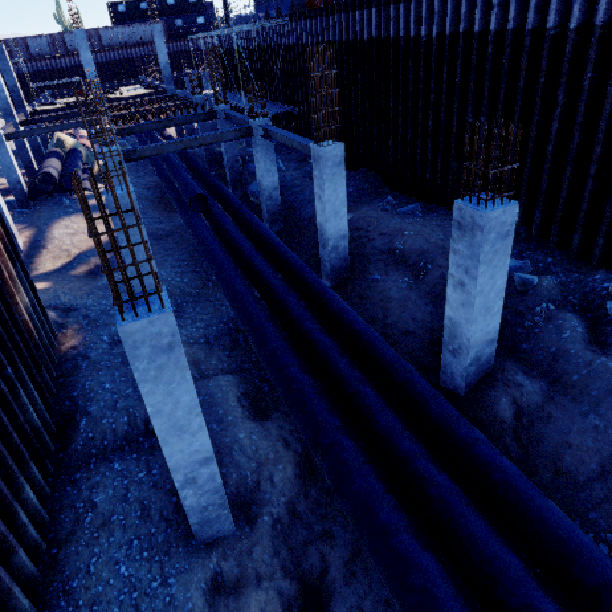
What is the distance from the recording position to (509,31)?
931 centimetres

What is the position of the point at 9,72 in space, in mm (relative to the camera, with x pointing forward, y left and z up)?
(24523, 19098, 15065)

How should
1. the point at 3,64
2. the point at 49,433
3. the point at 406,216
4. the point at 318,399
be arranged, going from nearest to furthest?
the point at 318,399
the point at 49,433
the point at 406,216
the point at 3,64

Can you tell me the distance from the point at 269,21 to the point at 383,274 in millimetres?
15500

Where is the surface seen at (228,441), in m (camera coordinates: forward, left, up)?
(8.41, 1.52, -2.56)

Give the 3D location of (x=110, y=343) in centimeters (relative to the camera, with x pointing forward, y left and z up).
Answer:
(1083, 509, -94)

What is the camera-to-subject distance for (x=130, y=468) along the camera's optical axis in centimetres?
807

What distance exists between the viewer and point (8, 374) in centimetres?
722

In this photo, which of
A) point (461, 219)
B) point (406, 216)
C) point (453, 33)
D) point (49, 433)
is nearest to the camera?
point (461, 219)

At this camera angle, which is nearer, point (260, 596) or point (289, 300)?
point (260, 596)

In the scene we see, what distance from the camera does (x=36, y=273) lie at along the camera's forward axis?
16.0 metres

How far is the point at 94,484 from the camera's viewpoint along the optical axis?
7853 millimetres

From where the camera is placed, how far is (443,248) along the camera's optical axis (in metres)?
11.2

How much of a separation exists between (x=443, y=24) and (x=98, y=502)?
1366cm

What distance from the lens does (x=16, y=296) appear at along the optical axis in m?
8.53

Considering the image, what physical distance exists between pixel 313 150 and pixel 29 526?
362 inches

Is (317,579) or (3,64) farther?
(3,64)

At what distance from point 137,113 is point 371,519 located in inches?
862

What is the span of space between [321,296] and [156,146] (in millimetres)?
7794

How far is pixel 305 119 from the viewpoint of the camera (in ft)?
66.5

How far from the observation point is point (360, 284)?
456 inches

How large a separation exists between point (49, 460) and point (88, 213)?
6521 millimetres
